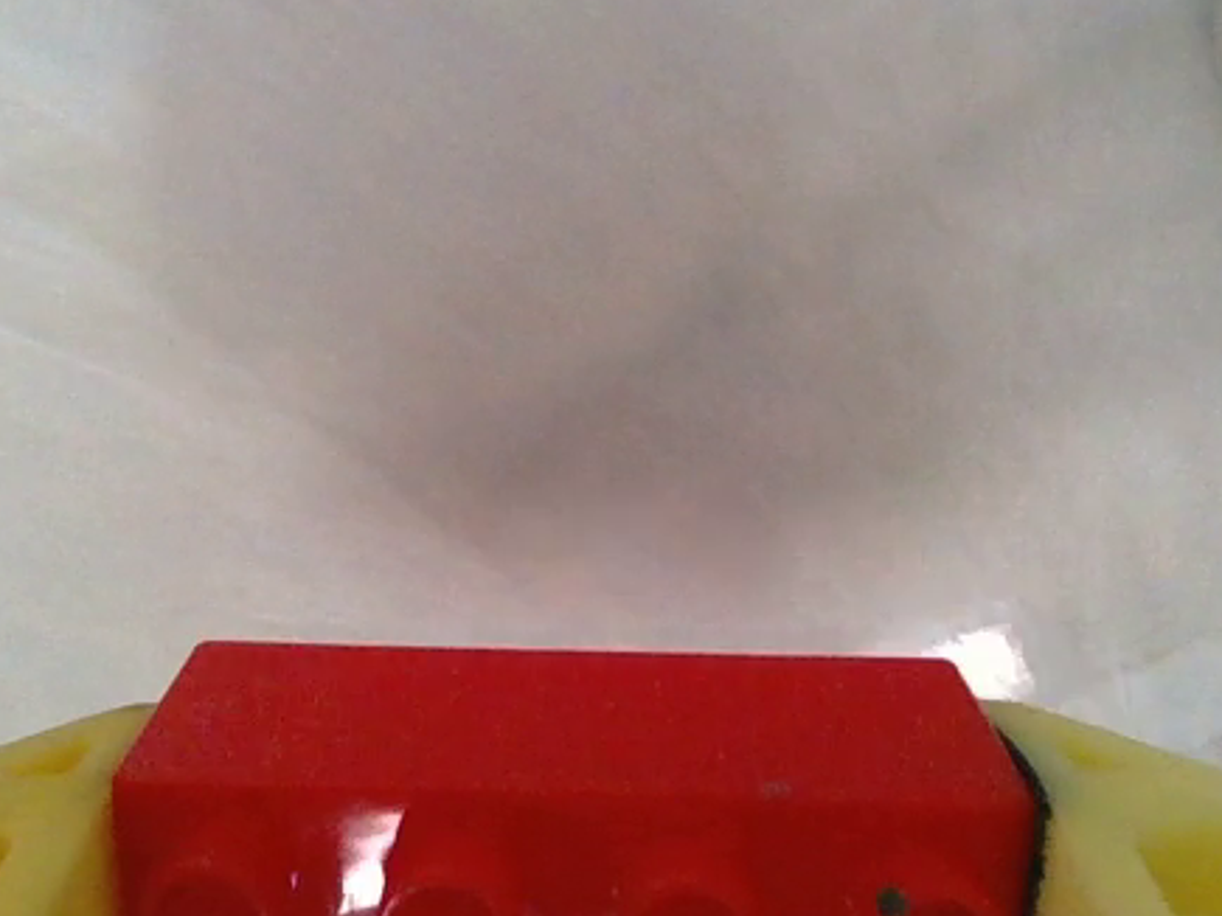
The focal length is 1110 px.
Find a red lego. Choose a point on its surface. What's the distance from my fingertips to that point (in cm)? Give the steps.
Where the fingertips would meet: pixel (566, 774), depth ≈ 9.3 cm
Red lego: pixel (377, 838), depth ≈ 7.3 cm
Ahead = object depth - fingertip depth = 7.3 - 9.3 = -2.0 cm
Right of the fingertips ≈ -1.3 cm
Down from the fingertips ≈ -0.3 cm
Total distance = sqrt(ahead^2 + right^2 + down^2) = sqrt((-2.0)^2 + (-1.3)^2 + (-0.3)^2) = 2.4 cm
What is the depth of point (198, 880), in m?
0.072
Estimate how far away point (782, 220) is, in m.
0.116
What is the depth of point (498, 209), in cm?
11.8
